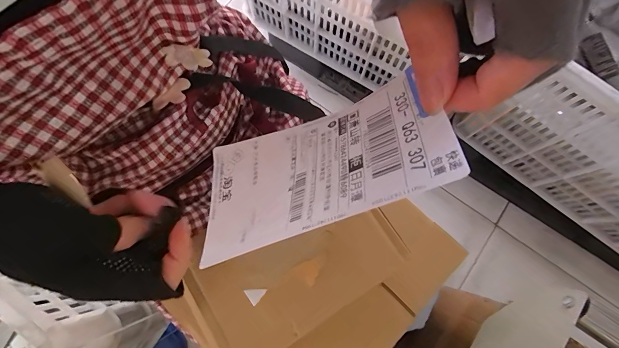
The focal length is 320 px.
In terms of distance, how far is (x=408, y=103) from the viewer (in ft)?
0.479

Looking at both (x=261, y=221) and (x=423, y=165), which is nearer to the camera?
(x=423, y=165)

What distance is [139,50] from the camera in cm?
24.6

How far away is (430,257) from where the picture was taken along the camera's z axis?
354 mm

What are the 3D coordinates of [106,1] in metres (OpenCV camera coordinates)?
(-0.106, -0.090, 0.170)

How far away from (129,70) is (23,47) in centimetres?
9.2

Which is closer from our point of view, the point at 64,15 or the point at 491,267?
the point at 64,15

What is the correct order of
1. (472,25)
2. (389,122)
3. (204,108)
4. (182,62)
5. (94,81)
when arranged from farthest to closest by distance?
(204,108) > (182,62) > (94,81) > (389,122) > (472,25)

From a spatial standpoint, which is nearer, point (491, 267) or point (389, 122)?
point (389, 122)

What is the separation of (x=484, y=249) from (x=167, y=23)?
0.874 meters

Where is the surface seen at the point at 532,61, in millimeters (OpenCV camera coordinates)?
(70, -35, 101)

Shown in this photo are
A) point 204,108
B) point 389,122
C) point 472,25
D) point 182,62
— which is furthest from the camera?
point 204,108

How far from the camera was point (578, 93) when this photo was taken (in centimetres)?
48.8

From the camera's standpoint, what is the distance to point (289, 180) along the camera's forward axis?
0.166 m

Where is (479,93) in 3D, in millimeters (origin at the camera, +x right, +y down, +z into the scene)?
(62, -29, 118)

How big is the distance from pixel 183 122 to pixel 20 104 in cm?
14.4

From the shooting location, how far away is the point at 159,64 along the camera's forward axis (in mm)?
269

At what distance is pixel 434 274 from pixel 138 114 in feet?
1.113

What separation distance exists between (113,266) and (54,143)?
10.1 cm

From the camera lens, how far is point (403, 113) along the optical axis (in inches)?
5.74

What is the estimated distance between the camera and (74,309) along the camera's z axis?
41.7 cm

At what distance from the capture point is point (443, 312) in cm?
60.8
